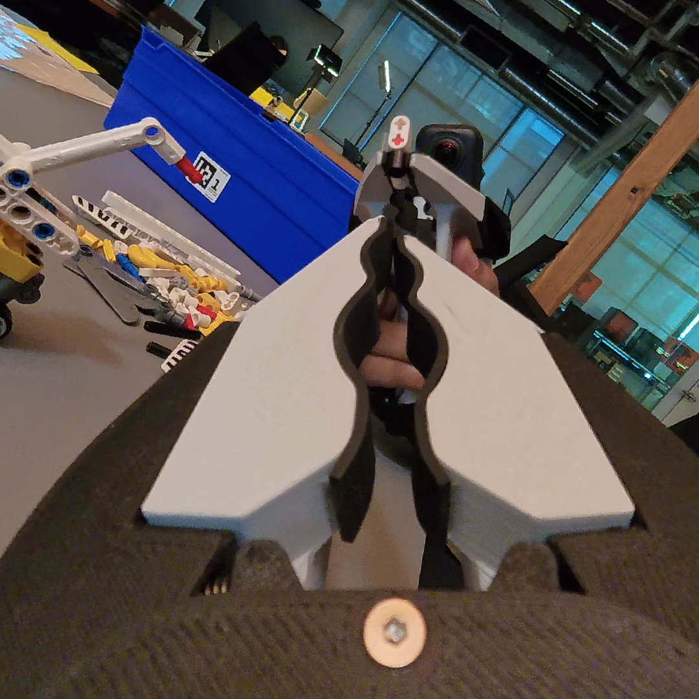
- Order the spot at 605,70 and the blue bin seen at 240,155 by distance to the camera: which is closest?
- the blue bin seen at 240,155
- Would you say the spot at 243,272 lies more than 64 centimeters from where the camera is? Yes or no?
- no
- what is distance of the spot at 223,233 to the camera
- about 46.9 centimeters
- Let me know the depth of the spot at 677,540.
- about 6.2 centimeters
